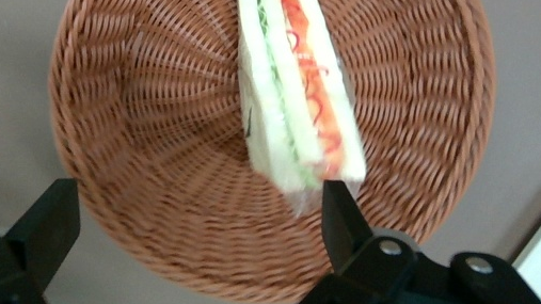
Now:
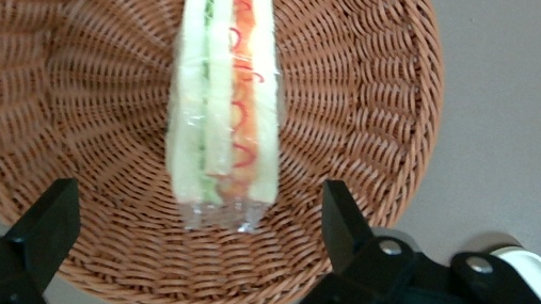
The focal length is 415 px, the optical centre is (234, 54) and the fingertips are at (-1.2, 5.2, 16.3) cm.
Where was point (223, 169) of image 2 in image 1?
[315, 156]
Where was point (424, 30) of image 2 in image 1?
out of view
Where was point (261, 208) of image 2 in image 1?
[356, 185]
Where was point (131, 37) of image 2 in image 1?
[193, 58]
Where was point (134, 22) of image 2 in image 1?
[193, 44]
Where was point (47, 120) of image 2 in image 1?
[132, 147]
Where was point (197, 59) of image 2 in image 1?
[265, 65]
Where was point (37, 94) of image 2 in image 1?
[120, 126]
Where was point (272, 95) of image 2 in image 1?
[340, 84]
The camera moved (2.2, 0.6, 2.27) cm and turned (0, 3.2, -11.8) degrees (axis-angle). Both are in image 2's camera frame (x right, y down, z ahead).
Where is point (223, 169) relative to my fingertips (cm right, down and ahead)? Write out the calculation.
Same point in image 1: (315, 156)
Lens distortion: small
Without the rotation = (315, 156) rotated by (0, -3.2, 11.8) degrees = (269, 167)
Shift in x = 269 - 223 = 46 px
Pixels from centre = 269 - 234 = 35 px
Depth = (focal length * move right - pixels from centre * move ahead) / shift = (415 * 2.2 - 35 * 2.27) / 46 = (913 - 79.45) / 46 = 833.55 / 46 = 18.1 cm
Right of the camera = (x - centre x) * depth / focal length = (223 - 234) * 18.1 / 415 = -0.5 cm
Down from the camera = (y - centre y) * depth / focal length = (169 - 54) * 18.1 / 415 = 5.0 cm
From the fingertips = (right, down, depth) - fingertips = (-0.5, 5.0, 18.1) - (-1.2, 5.2, 16.3) = (0.7, -0.2, 1.8) cm
Between the fingers? no
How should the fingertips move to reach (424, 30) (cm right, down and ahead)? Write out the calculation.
Same point in image 1: out of view, so can't triangulate
Depth by eye: about 24.8 cm
Right of the camera = (x - centre x) * depth / focal length = (424 - 234) * 24.8 / 415 = 11.4 cm
Down from the camera = (y - centre y) * depth / focal length = (30 - 54) * 24.8 / 415 = -1.4 cm
From the fingertips = (right, down, depth) - fingertips = (11.4, -1.4, 24.8) - (-1.2, 5.2, 16.3) = (12.6, -6.6, 8.5) cm
Between the fingers? no
